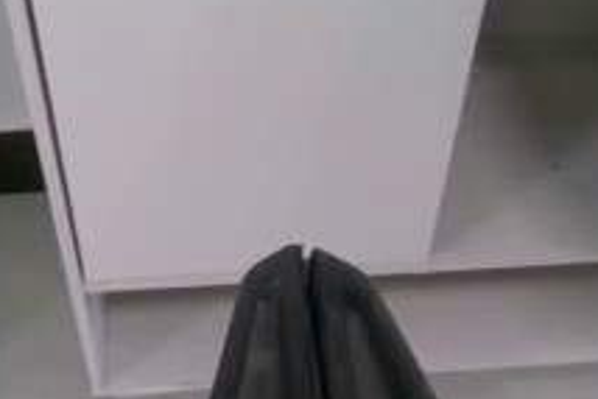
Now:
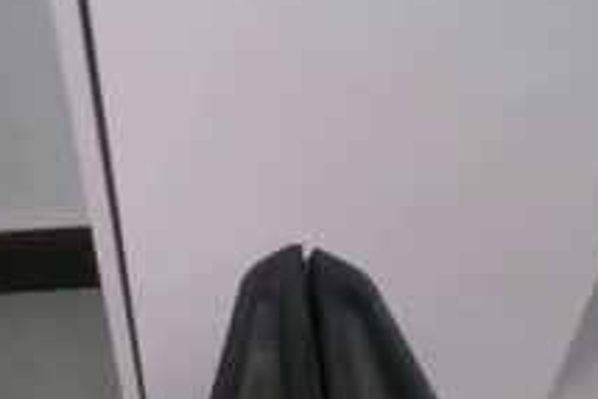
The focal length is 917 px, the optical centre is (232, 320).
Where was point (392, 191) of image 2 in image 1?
[268, 31]
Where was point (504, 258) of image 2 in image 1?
[372, 99]
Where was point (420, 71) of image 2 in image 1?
out of view
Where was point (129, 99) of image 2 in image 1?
out of view
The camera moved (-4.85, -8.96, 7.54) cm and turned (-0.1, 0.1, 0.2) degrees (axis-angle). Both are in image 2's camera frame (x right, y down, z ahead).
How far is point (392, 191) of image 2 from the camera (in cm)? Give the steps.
In image 1: (268, 31)
Lens distortion: small
Corrected for the turn = (268, 31) rotated by (0.1, -0.1, -0.2) degrees = (265, 29)
Parallax in y = 29 - 191 = -162 px
Pixels from centre = 29 - 320 = -291 px
Depth = (focal length * move down - pixels from centre * move ahead) / parallax = (917 * (-8.96) - (-291) * 7.54) / (-162) = (-8216.32 - (-2194.14)) / (-162) = -6022.18 / (-162) = 37.2 cm
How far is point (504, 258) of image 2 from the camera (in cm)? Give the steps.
In image 1: (372, 99)
Lens distortion: small
Corrected for the turn = (372, 99) rotated by (0.1, -0.1, -0.2) degrees = (370, 97)
Parallax in y = 97 - 258 = -161 px
Pixels from centre = 97 - 320 = -223 px
Depth = (focal length * move down - pixels from centre * move ahead) / parallax = (917 * (-8.96) - (-223) * 7.54) / (-161) = (-8216.32 - (-1681.42)) / (-161) = -6534.9 / (-161) = 40.6 cm
